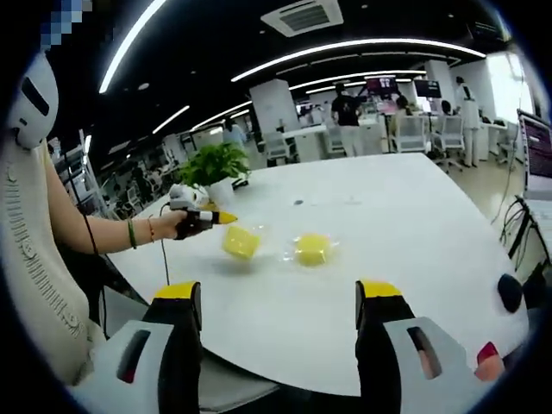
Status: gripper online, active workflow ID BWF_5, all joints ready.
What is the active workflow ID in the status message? BWF_5
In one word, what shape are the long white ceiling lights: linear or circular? Linear
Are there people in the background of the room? Yes, there are people.
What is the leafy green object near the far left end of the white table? A potted plant
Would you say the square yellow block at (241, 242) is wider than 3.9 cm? yes
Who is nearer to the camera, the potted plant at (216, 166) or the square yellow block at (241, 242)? the square yellow block
